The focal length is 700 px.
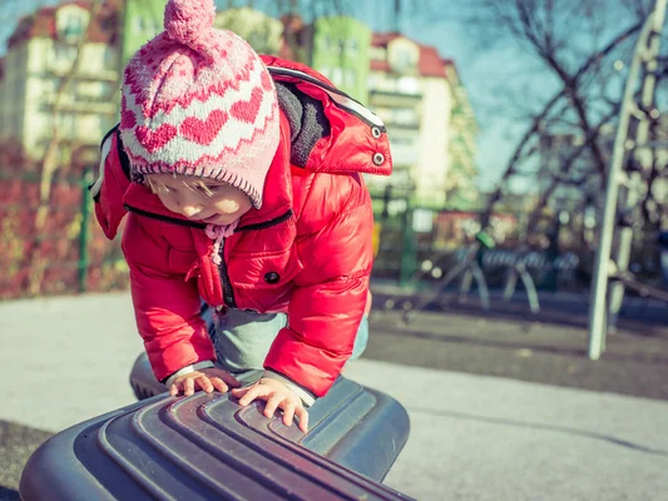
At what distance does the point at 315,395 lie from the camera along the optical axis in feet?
5.02

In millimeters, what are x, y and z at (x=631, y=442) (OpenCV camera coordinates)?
(1308, 847, 3083)

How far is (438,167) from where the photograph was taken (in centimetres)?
5271

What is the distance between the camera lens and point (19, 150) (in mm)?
15750

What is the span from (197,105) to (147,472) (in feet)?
2.14

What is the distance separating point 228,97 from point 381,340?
4.54 m

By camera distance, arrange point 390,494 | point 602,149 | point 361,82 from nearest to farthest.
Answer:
point 390,494
point 602,149
point 361,82

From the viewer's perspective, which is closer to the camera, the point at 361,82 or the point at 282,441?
the point at 282,441

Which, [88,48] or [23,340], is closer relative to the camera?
[23,340]

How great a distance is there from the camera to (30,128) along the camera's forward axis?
1062 inches

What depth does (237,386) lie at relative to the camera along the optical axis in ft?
5.14

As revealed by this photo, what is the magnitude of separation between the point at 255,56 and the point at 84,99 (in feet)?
39.1

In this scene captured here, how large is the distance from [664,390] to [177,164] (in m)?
4.01

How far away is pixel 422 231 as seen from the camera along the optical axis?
1246 cm

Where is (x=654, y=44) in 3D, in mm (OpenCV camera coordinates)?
(2666, -1713, 5820)

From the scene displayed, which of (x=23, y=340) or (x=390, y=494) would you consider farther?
(x=23, y=340)

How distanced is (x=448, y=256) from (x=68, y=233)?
6886mm

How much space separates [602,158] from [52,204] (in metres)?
8.68

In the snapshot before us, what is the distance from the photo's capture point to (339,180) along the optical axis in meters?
1.66

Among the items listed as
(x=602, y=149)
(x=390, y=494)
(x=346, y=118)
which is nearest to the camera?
(x=390, y=494)

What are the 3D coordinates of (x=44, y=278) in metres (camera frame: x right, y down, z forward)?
(-3.03, 0.30, 7.27)

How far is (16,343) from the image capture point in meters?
4.50

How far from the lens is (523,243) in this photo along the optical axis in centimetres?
1001
